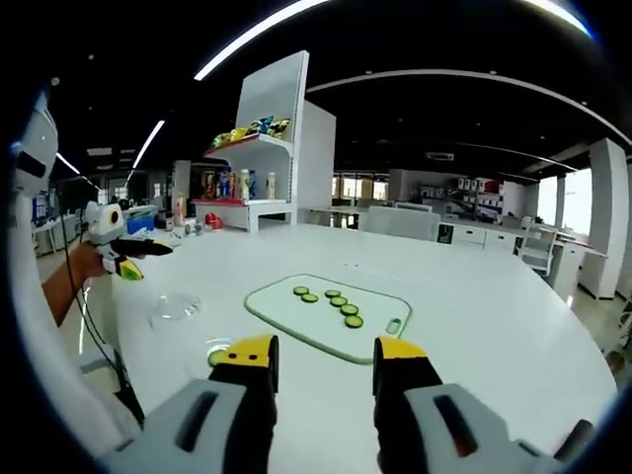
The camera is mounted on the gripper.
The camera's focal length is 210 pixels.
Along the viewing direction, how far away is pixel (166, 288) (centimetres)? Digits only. 36.5
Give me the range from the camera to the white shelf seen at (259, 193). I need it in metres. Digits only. 1.374
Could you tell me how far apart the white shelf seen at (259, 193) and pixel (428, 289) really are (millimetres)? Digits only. 1250
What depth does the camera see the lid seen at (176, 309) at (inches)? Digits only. 11.8
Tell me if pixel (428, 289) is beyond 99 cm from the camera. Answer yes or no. No
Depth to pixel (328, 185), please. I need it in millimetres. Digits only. 3556
